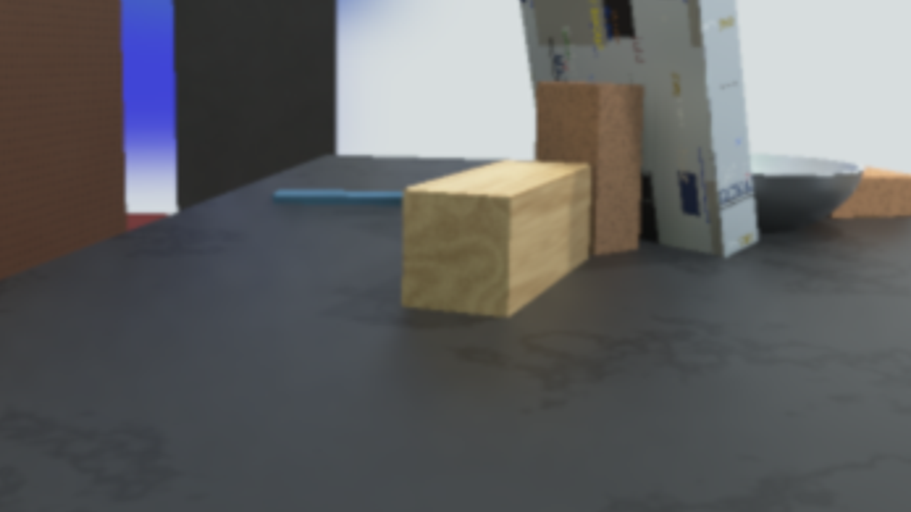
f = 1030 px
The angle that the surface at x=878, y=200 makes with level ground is 90 deg.
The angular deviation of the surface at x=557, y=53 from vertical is 13 deg.
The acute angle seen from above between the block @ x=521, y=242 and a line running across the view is 69 deg.
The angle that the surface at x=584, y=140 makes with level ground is 90 deg.
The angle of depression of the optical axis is 11 deg.
